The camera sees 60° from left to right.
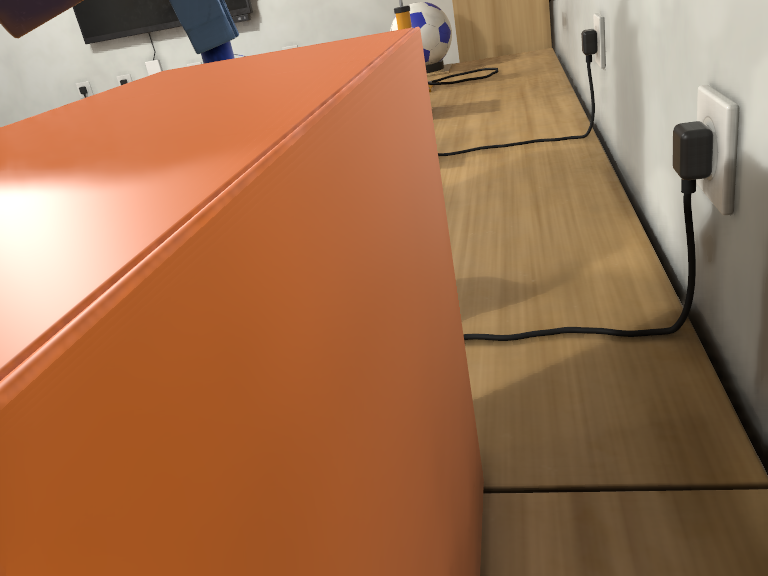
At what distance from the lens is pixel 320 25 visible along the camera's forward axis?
3.368 meters

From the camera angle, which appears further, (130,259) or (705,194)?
(705,194)

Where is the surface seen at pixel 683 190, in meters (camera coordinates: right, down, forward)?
(0.244, -0.080, 0.538)

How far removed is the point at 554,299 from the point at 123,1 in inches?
135.50

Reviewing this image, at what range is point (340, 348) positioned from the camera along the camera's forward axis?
6.22 inches

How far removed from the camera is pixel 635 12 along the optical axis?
82.9 cm

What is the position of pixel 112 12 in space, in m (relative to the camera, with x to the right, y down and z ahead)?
(-1.414, -1.435, 3.436)

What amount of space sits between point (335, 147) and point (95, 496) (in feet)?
0.382

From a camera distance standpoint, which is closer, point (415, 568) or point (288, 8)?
point (415, 568)

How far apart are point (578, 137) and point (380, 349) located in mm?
1137

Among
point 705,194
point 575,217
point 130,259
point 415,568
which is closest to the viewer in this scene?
point 130,259

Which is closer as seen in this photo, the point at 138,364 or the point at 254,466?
the point at 138,364

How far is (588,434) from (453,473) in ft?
0.697

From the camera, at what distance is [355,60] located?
25.0cm

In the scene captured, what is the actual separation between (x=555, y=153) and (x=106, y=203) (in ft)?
3.759

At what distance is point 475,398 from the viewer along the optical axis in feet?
1.857

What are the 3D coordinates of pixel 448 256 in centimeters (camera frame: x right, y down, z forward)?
(3.7, -1.8, 38.1)

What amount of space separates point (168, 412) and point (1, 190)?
8.8 cm

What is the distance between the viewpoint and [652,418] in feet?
1.654

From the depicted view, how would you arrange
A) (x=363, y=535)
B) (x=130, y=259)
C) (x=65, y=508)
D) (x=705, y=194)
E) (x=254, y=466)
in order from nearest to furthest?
(x=65, y=508)
(x=130, y=259)
(x=254, y=466)
(x=363, y=535)
(x=705, y=194)

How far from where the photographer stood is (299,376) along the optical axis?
0.130m

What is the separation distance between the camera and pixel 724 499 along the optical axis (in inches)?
16.66

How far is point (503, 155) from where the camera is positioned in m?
1.227
